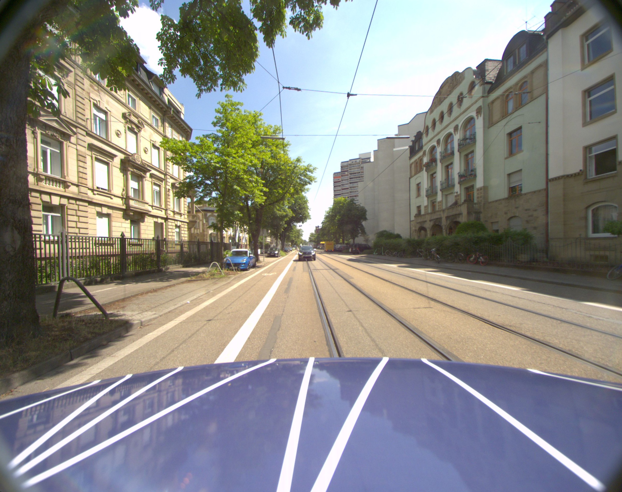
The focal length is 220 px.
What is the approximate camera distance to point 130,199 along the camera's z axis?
58.6ft

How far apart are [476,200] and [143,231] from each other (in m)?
31.7

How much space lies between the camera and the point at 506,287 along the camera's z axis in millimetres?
8054

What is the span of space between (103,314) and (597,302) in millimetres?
13374

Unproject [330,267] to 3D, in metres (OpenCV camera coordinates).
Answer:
(1.28, 1.39, 15.58)

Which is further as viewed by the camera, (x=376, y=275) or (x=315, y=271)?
(x=315, y=271)

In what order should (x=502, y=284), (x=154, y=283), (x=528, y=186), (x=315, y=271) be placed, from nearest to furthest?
(x=502, y=284), (x=154, y=283), (x=315, y=271), (x=528, y=186)

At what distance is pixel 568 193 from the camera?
1436 centimetres

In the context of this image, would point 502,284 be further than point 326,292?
Yes

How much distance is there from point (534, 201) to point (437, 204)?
37.6ft

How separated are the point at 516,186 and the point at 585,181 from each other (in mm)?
6044

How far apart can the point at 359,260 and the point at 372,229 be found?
43115 mm

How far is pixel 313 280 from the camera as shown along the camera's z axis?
10.2 metres

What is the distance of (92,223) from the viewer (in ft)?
49.4

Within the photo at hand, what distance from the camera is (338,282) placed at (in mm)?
9470

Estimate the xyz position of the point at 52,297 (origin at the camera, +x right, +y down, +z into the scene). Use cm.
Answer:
(-486, 91, 409)

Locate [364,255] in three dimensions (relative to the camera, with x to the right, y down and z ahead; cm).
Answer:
(779, 107, 3228)

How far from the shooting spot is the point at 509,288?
7854 millimetres

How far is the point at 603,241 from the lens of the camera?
12718 mm

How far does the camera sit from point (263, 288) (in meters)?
8.95

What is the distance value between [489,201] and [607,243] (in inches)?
348

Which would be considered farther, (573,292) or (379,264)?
(379,264)

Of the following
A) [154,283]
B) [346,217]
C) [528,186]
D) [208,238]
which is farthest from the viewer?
[346,217]
